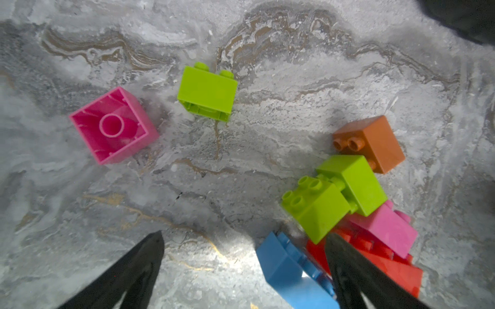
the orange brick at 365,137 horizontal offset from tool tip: Right by 79 millimetres
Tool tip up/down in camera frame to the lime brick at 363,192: Up
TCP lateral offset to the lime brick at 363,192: Right by 76 millimetres
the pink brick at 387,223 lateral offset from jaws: Right by 93 millimetres
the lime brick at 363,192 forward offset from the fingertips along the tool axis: 23 millimetres
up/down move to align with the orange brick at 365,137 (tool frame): Up by 42 millimetres
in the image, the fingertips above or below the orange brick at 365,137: Below
